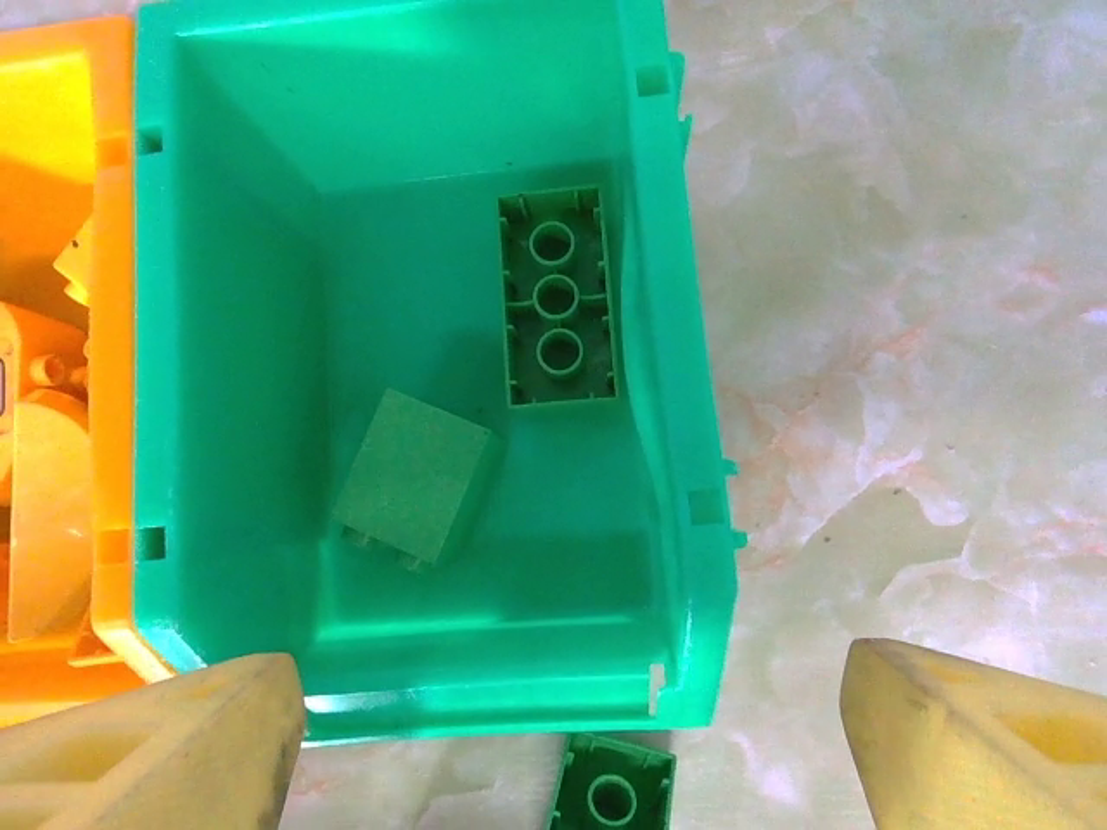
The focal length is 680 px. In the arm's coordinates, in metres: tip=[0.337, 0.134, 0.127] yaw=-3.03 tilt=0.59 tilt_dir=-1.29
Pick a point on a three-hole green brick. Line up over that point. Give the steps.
Three-hole green brick: at (557, 298)
Spot straight below the gripper: (614, 592)
Offset right in the image ~ -0.013 m
Offset up in the image ~ 0.086 m
Image right, in the arm's axes = (cos(yaw), sin(yaw)) = (cos(-3.03), sin(-3.03)) = (-0.994, -0.111)
Image up, in the arm's axes = (-sin(yaw), cos(yaw)) = (0.111, -0.994)
Move = offset right * image right + offset up * image up = -0.013 * (-0.994, -0.111) + 0.086 * (0.111, -0.994) = (0.022, -0.084) m
Target = tip + move = (0.337, 0.134) + (0.022, -0.084) = (0.359, 0.050) m
Length of the move = sqrt(0.022**2 + (-0.084)**2) = 0.087 m
Already lined up (within 0.02 m)? 0.087 >= 0.02, so no
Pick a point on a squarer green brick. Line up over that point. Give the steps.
Squarer green brick: at (410, 476)
Spot straight below the gripper: (614, 592)
Offset right in the image ~ -0.051 m
Offset up in the image ~ 0.034 m
Image right, in the arm's axes = (cos(yaw), sin(yaw)) = (cos(-3.03), sin(-3.03)) = (-0.994, -0.111)
Image up, in the arm's axes = (-sin(yaw), cos(yaw)) = (0.111, -0.994)
Move = offset right * image right + offset up * image up = -0.051 * (-0.994, -0.111) + 0.034 * (0.111, -0.994) = (0.054, -0.028) m
Target = tip + move = (0.337, 0.134) + (0.054, -0.028) = (0.391, 0.106) m
Length of the move = sqrt(0.054**2 + (-0.028)**2) = 0.061 m
Already lined up (within 0.02 m)? 0.061 >= 0.02, so no
